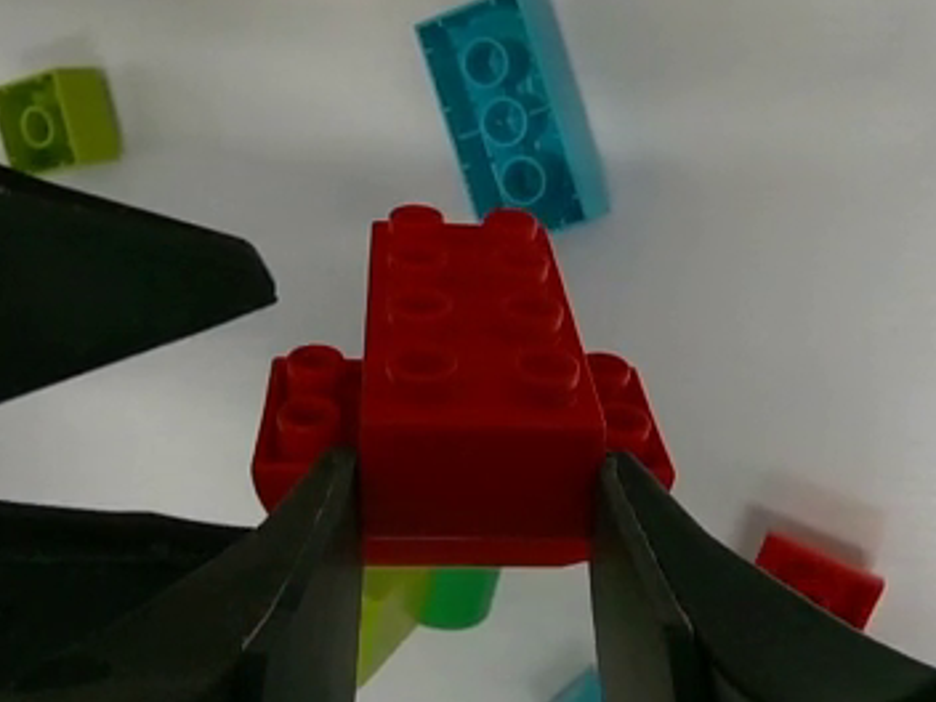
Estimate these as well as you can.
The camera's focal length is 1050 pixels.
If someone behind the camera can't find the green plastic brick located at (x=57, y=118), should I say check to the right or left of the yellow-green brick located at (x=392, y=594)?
left
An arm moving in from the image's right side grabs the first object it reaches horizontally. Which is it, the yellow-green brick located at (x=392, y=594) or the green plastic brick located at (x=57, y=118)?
the yellow-green brick
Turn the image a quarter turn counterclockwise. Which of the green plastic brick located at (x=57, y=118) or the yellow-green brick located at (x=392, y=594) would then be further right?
the yellow-green brick
